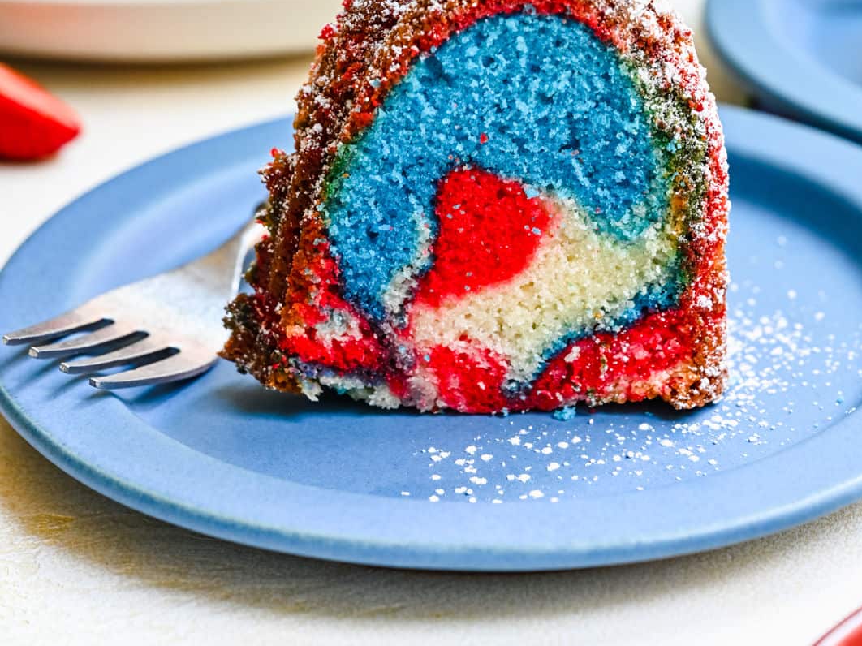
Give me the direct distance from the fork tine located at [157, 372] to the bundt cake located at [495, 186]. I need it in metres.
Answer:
Looks like 0.07 meters.
